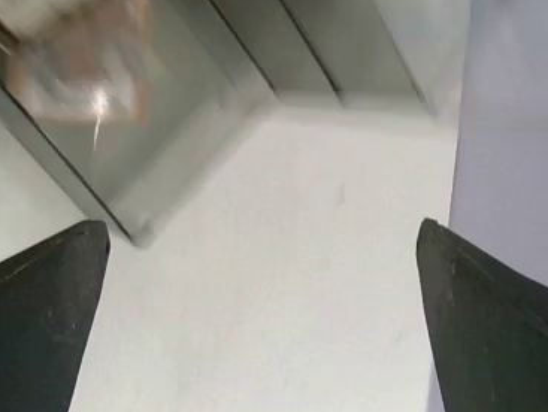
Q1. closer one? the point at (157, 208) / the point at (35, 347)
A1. The point at (35, 347)

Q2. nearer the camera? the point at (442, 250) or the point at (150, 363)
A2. The point at (442, 250)

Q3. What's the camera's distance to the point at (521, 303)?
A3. 3.6 in

